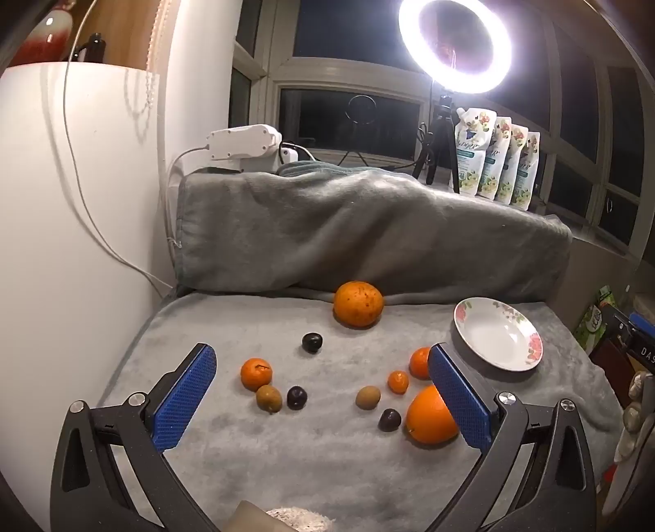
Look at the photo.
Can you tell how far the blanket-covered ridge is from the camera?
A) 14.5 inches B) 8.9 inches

A

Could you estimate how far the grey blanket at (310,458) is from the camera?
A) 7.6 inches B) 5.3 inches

A

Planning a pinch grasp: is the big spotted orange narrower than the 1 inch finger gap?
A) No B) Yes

A

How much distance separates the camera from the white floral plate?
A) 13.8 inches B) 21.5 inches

A

